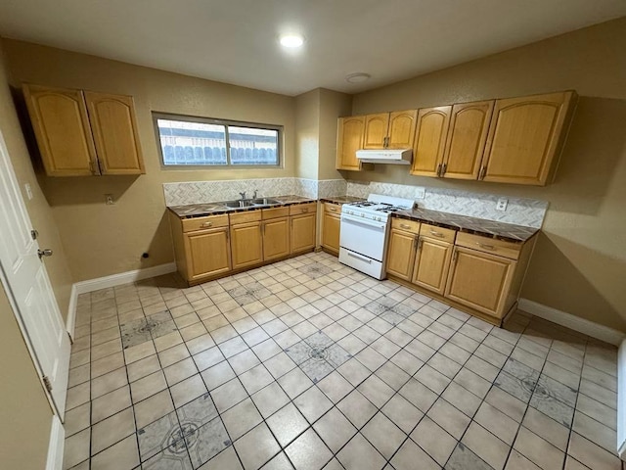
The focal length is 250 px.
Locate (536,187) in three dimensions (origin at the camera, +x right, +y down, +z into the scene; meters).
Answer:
(2.14, -0.46, 2.42)

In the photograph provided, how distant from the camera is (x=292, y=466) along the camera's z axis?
1296mm

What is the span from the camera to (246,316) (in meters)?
2.49

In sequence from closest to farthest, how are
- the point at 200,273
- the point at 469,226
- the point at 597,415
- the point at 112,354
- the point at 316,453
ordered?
the point at 316,453
the point at 597,415
the point at 112,354
the point at 469,226
the point at 200,273

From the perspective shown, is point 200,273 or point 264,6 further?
point 200,273

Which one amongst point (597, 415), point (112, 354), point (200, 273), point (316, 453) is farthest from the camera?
point (200, 273)

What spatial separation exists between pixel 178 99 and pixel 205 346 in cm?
281

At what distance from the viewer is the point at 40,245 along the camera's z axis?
6.31ft

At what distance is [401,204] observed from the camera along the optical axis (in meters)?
3.47

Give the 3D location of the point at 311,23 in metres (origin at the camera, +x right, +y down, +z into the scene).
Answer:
(-0.01, -1.61, 1.91)

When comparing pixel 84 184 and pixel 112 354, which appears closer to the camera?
pixel 112 354

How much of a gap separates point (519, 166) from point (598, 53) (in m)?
0.95

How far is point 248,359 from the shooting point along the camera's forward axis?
6.45 ft

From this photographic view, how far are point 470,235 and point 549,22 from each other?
1715mm

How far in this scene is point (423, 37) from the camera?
2119 millimetres

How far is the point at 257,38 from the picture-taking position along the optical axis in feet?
7.05

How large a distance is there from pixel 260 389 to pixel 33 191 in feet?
7.94

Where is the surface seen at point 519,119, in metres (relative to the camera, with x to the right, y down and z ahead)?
(1.82, -1.01, 2.21)

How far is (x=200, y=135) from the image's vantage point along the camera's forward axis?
337 cm

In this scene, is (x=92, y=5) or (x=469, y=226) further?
(x=469, y=226)

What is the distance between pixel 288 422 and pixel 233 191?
9.77ft

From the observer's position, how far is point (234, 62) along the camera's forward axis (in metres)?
2.65

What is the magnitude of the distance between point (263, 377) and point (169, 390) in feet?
2.04
